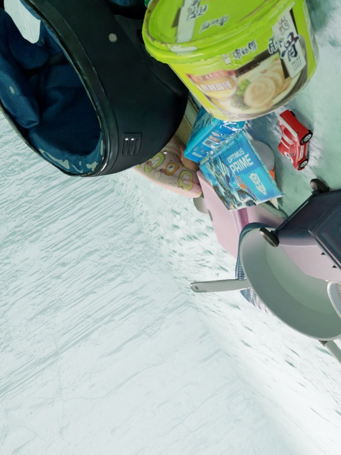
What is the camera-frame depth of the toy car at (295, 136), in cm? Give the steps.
Edge pixels: (293, 113), (293, 166)
Real size across the line of sight ~ 6.2 cm
Apparent size = 166 - 113 = 53 px
Focal length ~ 580 px
Depth = focal length * real size / apparent size = 580 * 6.2 / 53 = 67.8 cm
